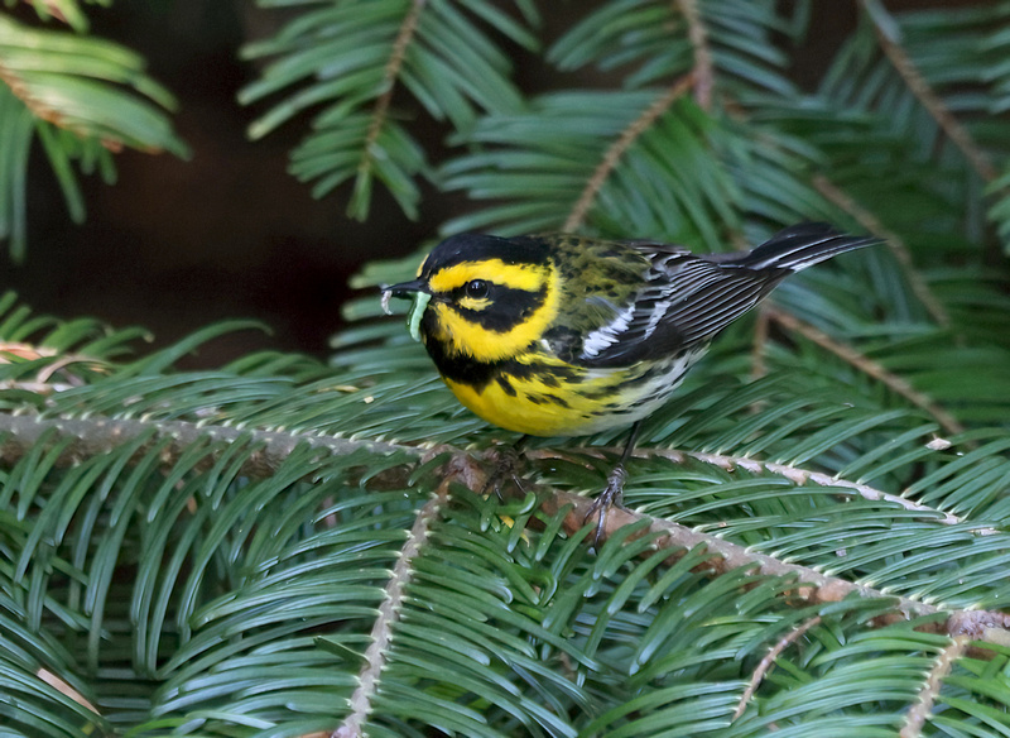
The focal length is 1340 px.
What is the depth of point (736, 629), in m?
0.239
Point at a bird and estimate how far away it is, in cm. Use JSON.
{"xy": [587, 325], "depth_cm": 35.6}
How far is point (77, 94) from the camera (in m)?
0.336
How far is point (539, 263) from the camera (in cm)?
35.6
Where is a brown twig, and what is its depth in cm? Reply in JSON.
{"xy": [788, 474], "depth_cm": 29.2}
